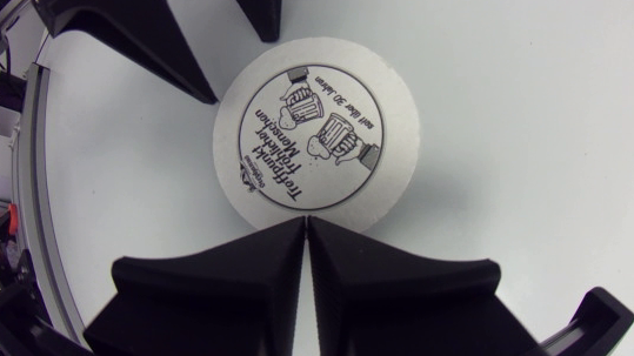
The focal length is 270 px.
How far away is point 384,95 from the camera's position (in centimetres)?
14.6

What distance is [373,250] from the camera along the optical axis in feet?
0.274

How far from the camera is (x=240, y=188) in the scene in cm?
16.1

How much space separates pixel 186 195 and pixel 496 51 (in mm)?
185

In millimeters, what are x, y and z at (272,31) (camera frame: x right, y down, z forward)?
(-24, -77, 125)

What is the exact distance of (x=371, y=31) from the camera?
0.392 feet

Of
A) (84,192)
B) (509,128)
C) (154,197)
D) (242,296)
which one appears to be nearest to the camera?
(242,296)

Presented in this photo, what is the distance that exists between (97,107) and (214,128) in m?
0.139

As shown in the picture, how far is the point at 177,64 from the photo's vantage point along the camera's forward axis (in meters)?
0.080

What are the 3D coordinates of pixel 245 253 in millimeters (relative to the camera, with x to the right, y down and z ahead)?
(-22, 24, 79)

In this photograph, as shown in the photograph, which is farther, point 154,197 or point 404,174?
point 154,197

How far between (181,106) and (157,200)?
0.059m

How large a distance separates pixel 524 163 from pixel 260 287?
123 millimetres

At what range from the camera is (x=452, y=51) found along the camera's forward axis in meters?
0.110

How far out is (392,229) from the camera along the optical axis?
11.2cm

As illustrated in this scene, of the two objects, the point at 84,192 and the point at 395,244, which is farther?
the point at 84,192

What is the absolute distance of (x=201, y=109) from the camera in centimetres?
13.8

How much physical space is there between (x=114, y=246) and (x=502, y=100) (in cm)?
25.8

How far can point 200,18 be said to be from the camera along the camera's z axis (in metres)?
0.146

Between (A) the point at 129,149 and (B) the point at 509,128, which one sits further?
(A) the point at 129,149

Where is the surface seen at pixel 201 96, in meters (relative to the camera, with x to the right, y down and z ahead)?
(-0.052, -0.036, 0.109)

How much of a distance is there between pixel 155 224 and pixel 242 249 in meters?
0.094

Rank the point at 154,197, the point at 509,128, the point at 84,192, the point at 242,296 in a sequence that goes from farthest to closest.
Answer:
the point at 84,192 > the point at 154,197 > the point at 509,128 > the point at 242,296
